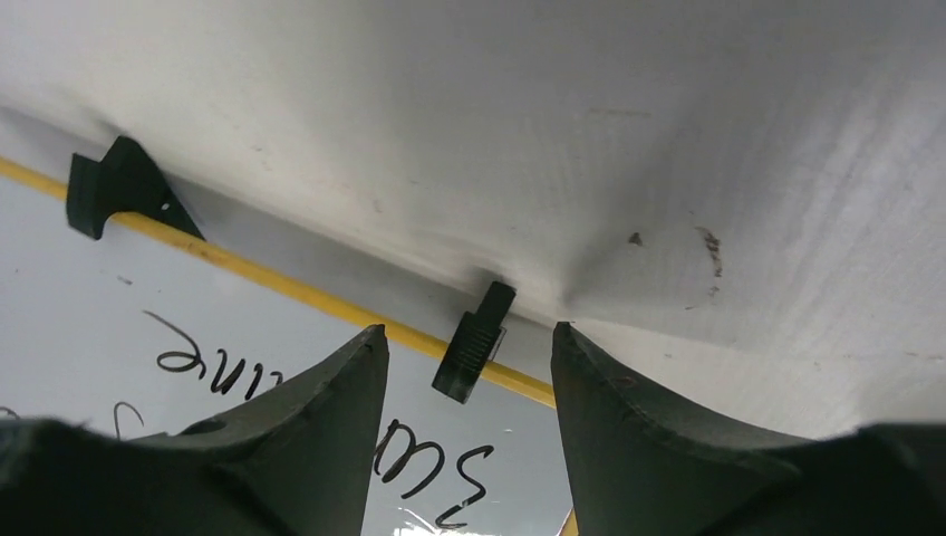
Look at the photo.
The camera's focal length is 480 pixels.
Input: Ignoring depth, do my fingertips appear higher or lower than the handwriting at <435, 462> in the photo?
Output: higher
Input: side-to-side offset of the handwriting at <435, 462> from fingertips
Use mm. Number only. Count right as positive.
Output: -14
